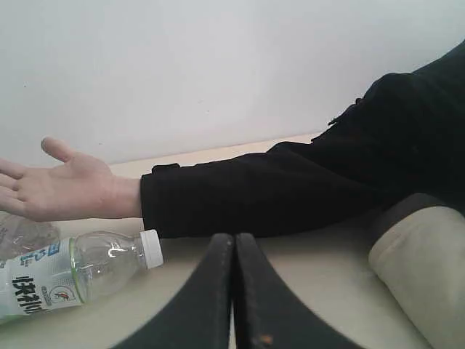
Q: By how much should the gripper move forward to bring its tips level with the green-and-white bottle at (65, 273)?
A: approximately 7.3 inches
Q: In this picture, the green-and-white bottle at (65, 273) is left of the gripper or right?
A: left
